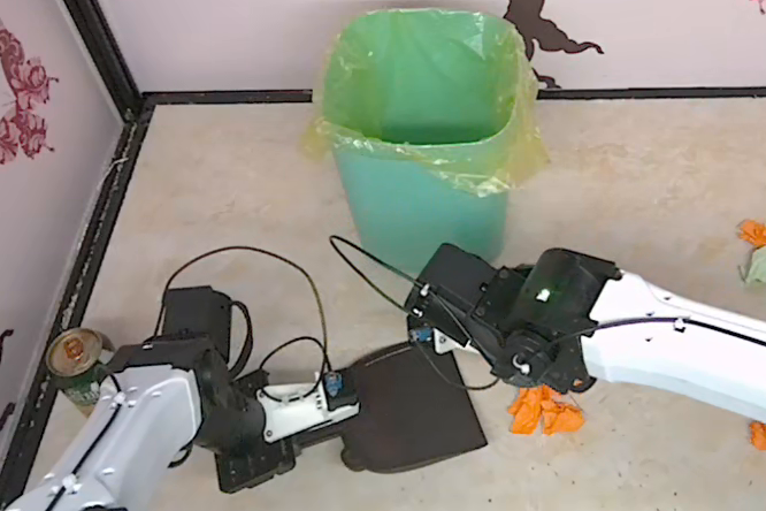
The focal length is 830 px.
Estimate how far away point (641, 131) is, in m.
1.193
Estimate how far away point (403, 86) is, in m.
1.027
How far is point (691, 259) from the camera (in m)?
1.064
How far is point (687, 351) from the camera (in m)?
0.522
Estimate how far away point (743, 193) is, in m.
1.117
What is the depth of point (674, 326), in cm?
53.1
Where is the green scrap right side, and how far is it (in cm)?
(765, 267), 103.0 cm
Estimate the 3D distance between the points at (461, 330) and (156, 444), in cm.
22.0
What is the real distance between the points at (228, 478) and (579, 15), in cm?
75.6
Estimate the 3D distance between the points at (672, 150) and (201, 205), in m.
0.651
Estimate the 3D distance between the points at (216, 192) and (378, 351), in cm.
34.6
